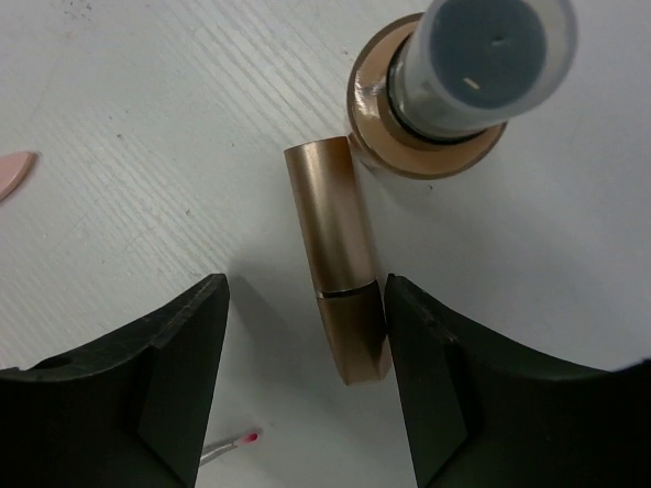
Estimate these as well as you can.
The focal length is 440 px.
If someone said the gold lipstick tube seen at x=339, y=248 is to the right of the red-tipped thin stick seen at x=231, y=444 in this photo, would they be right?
yes

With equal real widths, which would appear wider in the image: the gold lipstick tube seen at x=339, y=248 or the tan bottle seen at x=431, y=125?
the tan bottle

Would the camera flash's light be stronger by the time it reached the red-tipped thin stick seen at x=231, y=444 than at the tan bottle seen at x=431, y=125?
no

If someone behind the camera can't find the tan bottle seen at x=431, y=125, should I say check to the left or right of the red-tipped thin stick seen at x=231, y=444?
right

